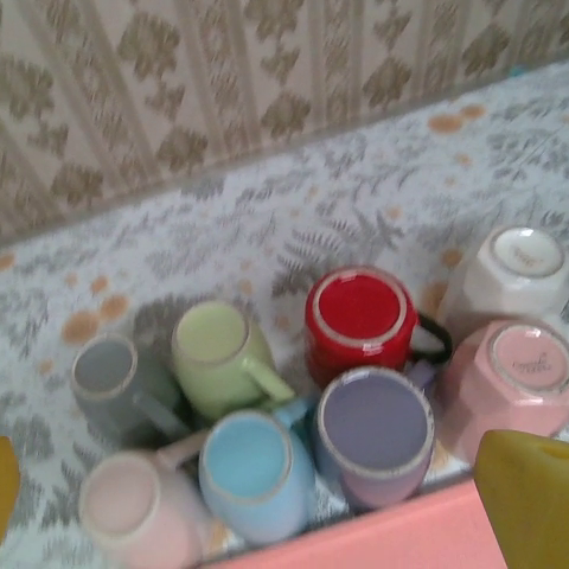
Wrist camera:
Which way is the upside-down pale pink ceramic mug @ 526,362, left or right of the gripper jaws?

Right.

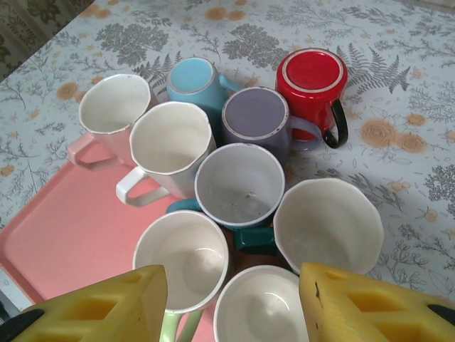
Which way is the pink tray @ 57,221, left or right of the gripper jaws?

Left.

